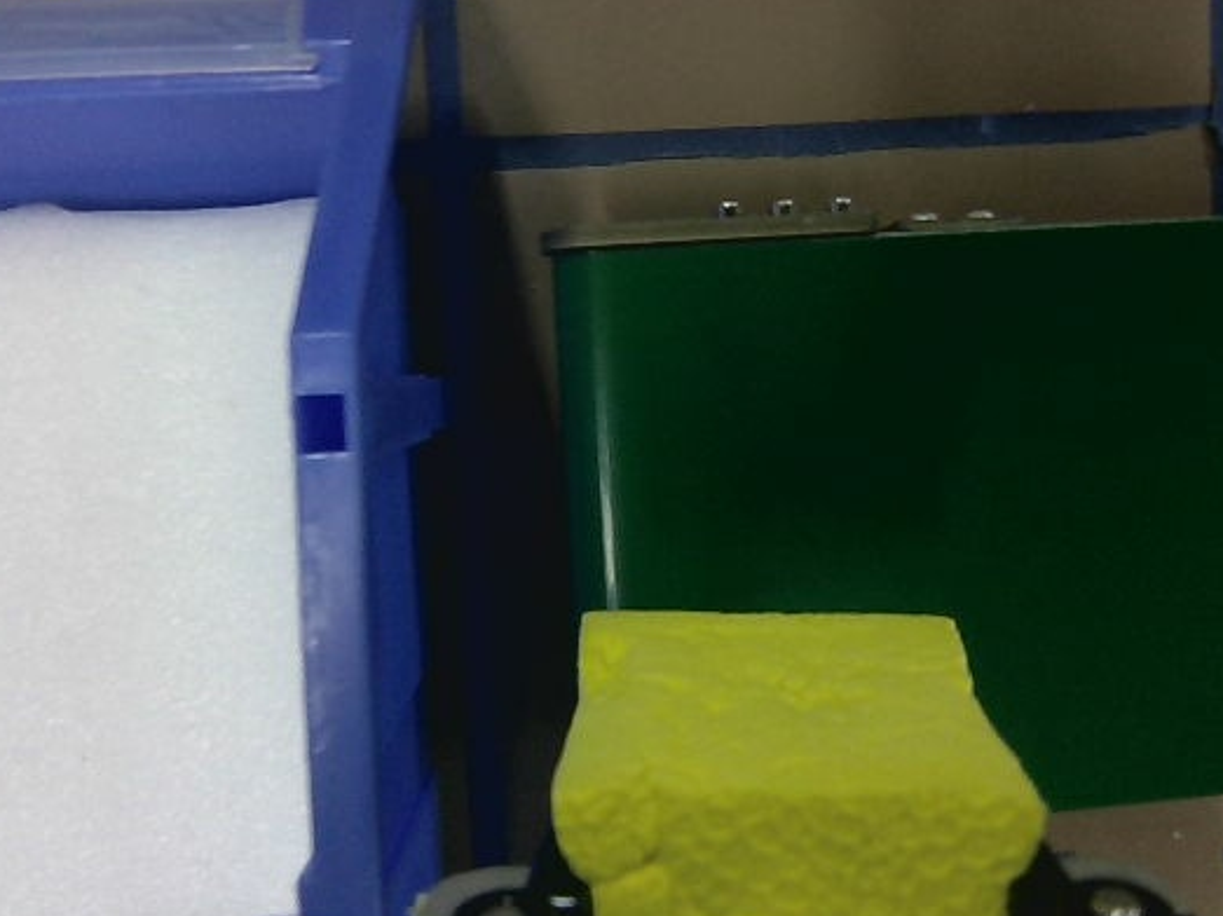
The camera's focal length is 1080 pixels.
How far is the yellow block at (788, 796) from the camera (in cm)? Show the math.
Real size ~ 5.8 cm
Opposite edges: (554, 796), (1039, 796)
Apparent size = 1039 - 554 = 485 px
Depth = focal length * real size / apparent size = 1080 * 5.8 / 485 = 12.9 cm
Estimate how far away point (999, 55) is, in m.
0.321
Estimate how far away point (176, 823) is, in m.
0.284
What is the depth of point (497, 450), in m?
0.315
